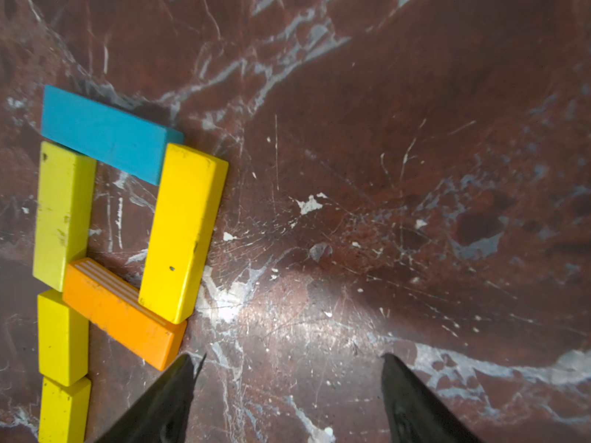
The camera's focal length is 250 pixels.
So is the blue block at (127, 142) left of the fingers, or right of them?

left

What's the lateral misalignment of the orange block at (98, 294) relative to the jaws, in cm?

left 12.1 cm

How far is the side yellow block at (63, 326) from my fingertips, in cm?

around 17.5 cm

